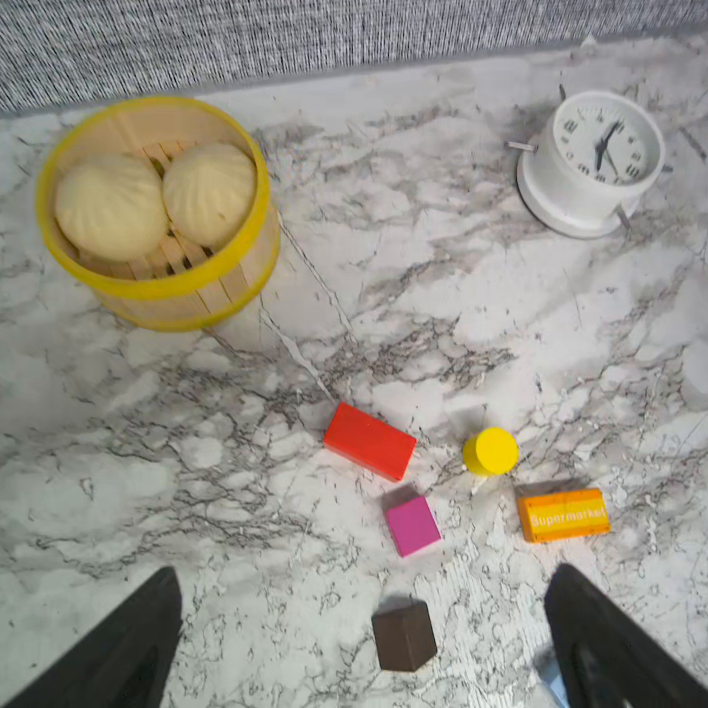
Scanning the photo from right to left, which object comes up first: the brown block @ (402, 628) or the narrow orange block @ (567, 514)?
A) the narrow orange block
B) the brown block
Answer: A) the narrow orange block
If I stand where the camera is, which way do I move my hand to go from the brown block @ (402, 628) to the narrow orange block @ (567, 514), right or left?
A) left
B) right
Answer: B) right
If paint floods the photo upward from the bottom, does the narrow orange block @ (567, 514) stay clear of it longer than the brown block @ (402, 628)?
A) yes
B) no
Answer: A) yes
